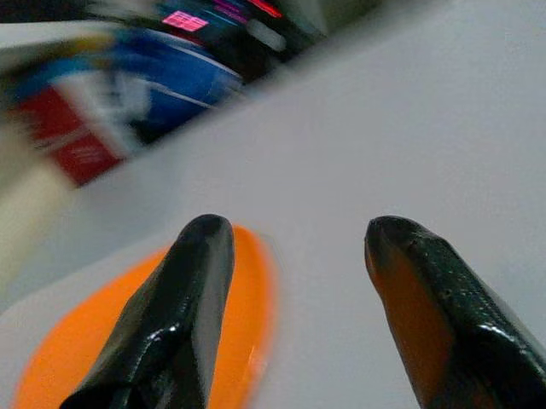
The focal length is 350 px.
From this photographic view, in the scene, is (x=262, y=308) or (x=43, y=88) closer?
(x=262, y=308)

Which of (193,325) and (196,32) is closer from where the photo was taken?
(193,325)

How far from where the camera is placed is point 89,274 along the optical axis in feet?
1.373

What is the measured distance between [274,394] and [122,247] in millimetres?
318

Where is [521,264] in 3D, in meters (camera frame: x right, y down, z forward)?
(0.121, 0.032, 0.168)

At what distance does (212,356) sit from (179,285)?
20 mm

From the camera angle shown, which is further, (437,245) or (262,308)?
(262,308)

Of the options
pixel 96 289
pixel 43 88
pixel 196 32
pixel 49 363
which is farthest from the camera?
pixel 196 32

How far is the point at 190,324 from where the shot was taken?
6.0cm

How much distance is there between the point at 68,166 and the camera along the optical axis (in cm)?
82.3

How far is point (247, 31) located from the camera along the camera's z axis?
97.1 cm

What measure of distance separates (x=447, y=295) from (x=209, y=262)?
47 mm

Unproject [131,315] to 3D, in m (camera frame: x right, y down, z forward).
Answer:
(-0.026, 0.021, 0.062)

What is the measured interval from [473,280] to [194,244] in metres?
0.057

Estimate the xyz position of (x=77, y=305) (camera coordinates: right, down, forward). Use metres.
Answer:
(-0.214, 0.115, 0.372)

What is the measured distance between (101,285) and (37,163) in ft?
1.905

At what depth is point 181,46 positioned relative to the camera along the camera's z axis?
2.762 ft

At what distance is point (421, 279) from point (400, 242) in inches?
0.48

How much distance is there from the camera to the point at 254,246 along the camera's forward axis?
0.275m

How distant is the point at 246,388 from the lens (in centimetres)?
19.1

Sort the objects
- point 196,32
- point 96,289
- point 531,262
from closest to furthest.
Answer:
point 531,262 < point 96,289 < point 196,32

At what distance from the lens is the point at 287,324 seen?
8.35 inches

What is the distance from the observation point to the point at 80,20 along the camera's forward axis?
0.908 meters
